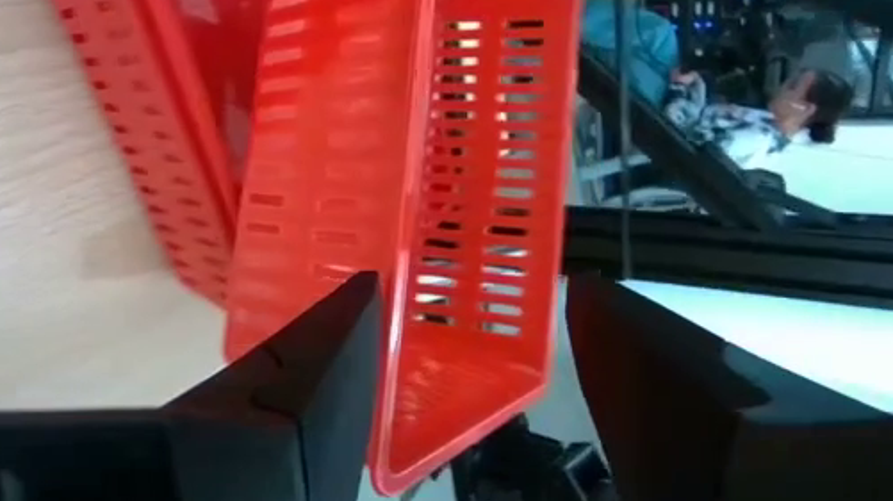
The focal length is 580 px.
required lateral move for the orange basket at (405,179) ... Left
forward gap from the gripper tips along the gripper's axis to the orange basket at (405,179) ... 12 mm
